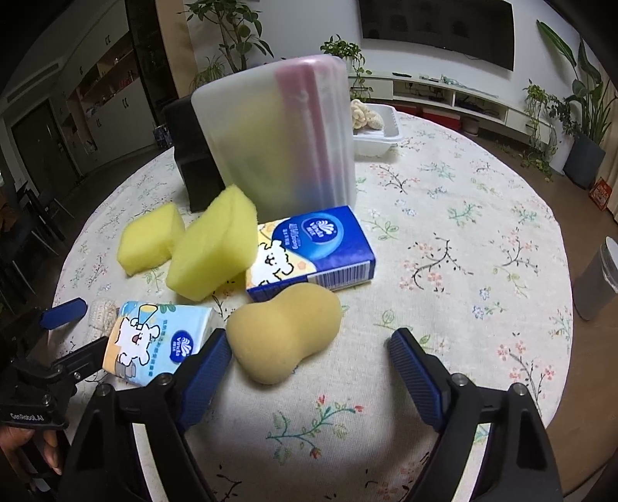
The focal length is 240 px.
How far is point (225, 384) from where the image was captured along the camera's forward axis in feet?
0.368

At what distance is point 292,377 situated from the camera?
0.113m

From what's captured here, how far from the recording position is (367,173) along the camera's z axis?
0.741 feet

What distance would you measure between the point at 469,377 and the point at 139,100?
313.4cm

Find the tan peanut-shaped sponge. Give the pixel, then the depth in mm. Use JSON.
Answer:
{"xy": [286, 332], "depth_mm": 95}

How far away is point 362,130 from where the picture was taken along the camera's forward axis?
30.6cm

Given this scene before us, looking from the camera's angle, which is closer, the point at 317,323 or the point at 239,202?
the point at 317,323

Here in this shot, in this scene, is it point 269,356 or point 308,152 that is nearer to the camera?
point 269,356

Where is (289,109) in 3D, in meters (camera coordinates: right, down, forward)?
(-0.011, -0.088, 0.110)

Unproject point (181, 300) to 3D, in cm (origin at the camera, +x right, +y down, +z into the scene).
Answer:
(-9.2, 2.3, 15.1)

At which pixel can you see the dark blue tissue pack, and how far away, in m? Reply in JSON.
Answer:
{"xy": [313, 251], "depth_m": 0.131}

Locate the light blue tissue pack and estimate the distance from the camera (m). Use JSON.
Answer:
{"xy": [155, 344], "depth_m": 0.102}

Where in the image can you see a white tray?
(379,135)

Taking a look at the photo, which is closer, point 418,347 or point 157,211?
point 418,347

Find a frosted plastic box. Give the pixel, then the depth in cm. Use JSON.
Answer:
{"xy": [278, 139], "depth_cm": 12.6}

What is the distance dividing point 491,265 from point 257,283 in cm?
16.4

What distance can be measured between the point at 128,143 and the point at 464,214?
11.562 feet

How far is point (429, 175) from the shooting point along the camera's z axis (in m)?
0.218

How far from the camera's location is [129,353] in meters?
0.098

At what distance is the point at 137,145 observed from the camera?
6.939 feet

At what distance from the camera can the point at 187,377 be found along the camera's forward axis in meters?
0.074

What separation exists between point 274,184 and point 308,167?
0.027 metres
